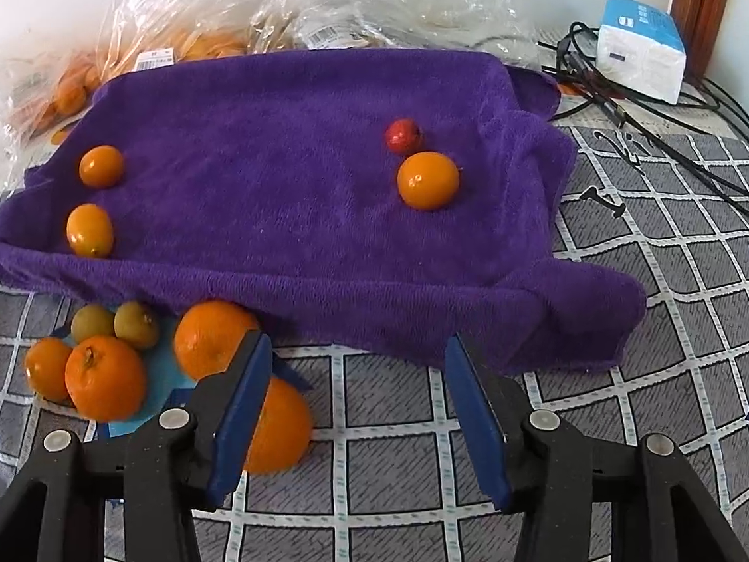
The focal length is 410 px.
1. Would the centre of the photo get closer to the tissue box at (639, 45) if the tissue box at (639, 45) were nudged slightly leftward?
yes
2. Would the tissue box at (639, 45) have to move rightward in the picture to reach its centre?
no
